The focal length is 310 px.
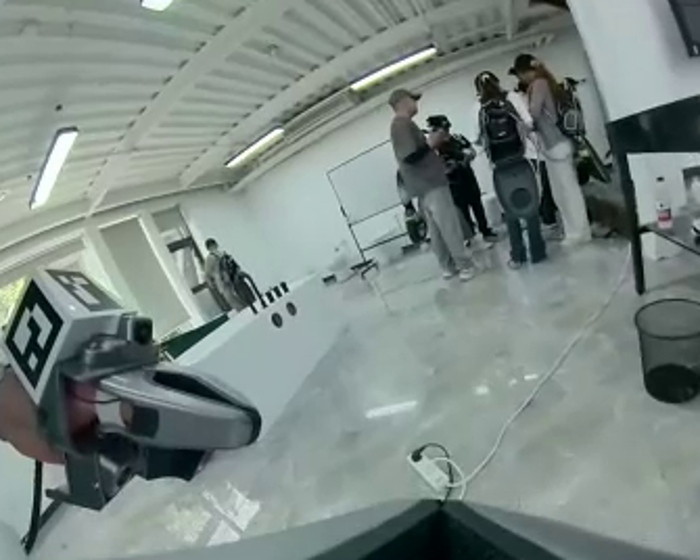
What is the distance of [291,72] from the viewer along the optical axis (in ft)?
12.408

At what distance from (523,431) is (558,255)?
6.097ft

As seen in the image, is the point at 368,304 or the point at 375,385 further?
the point at 368,304

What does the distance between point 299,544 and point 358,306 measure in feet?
11.216

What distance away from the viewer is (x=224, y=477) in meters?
1.511

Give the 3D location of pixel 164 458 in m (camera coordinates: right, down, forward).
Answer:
(-0.135, 0.113, 0.191)

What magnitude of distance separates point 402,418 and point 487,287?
4.526 ft

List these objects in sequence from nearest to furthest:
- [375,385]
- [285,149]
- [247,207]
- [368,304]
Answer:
1. [375,385]
2. [368,304]
3. [285,149]
4. [247,207]

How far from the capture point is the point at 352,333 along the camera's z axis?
268.5cm

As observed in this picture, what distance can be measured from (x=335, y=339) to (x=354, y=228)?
2.793 meters

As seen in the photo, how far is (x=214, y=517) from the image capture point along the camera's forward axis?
1.233 metres

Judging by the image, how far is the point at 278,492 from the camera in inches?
47.19

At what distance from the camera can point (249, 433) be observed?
0.184 m

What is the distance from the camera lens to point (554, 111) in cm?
191.8

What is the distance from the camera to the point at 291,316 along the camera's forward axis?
7.783 feet

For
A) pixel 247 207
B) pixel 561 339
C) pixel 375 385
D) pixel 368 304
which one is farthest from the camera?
pixel 247 207

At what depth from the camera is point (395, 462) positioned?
1.028 metres

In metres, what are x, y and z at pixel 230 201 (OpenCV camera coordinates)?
(-2.320, -1.530, 6.301)

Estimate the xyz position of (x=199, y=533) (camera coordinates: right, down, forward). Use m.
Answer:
(-0.774, 1.095, 1.164)

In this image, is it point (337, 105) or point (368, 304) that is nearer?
point (368, 304)

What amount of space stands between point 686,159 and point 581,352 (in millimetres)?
2075

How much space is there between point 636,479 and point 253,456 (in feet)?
5.699

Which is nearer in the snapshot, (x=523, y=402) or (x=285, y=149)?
(x=523, y=402)
